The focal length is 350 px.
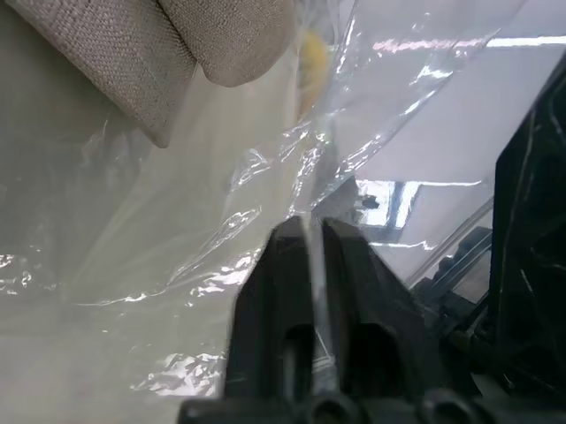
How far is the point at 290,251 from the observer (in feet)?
0.25

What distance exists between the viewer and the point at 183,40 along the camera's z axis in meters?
0.10

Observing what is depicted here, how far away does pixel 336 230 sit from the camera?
8.1cm

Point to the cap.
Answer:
(178,53)

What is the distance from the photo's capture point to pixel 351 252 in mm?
73
